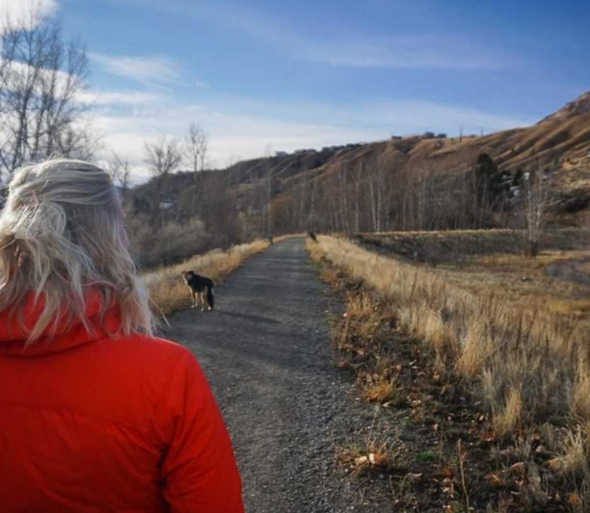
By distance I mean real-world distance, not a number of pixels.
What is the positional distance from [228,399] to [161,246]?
30.7m

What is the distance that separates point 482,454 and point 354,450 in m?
1.11

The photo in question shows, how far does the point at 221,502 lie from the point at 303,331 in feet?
22.4

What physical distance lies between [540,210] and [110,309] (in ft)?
139

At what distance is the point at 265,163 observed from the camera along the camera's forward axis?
72795mm

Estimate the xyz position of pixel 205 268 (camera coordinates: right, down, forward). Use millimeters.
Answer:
(-3260, 414, 15443)

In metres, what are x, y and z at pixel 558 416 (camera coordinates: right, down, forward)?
(2.60, 1.58, 4.25)

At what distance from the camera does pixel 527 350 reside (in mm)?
5835

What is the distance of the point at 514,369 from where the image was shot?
4959 millimetres

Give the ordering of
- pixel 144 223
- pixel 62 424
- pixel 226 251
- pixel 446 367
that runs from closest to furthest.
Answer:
pixel 62 424 → pixel 446 367 → pixel 226 251 → pixel 144 223

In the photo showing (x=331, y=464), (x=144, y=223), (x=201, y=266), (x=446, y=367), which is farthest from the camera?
(x=144, y=223)

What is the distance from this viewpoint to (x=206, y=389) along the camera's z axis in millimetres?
1442

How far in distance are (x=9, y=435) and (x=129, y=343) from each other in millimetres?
411

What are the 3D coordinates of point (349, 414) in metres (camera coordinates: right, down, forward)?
(0.59, 1.72, 4.68)

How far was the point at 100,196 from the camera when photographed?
1462 mm

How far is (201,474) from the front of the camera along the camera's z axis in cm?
139

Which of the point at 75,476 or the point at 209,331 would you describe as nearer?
the point at 75,476

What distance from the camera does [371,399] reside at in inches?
196

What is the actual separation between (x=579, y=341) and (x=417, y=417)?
4.92 meters

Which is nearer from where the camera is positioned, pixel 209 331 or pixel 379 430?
pixel 379 430

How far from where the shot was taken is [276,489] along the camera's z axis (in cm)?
344

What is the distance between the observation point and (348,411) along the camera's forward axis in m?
4.74

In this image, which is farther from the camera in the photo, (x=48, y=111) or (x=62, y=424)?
(x=48, y=111)
